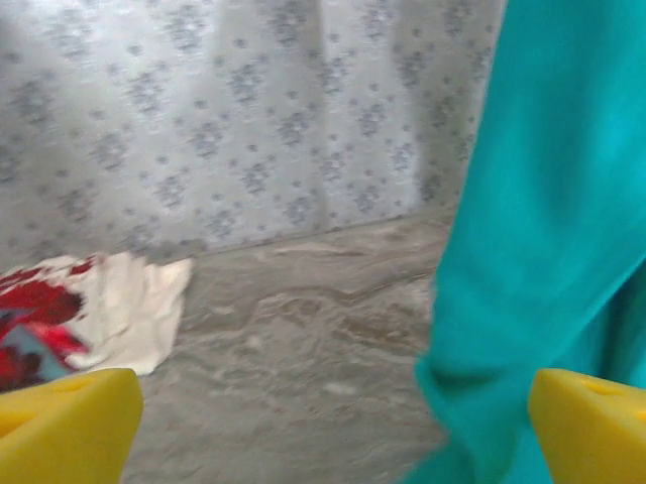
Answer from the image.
How far must the arm move sideways so the gripper is aligned with the teal cloth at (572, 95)? Report lengths in m. Use a full sentence.
Answer:
The lateral offset of the teal cloth from the gripper fingertips is 0.09 m right.
Ignoring left-right and up-down, how far ahead of the fingers along the approach axis is the teal cloth? Report lengths in m. Use a full sentence.
Answer:
The gripper's remaining advance to be level with the teal cloth is 0.09 m.
What vertical jog, in the gripper's own frame, puts the fingertips in line with the teal cloth? Report lengths in m. Use a full sentence.
Answer:
On the wrist cam picture, the teal cloth is away from where the fingers aim, vertically, by 0.06 m up.
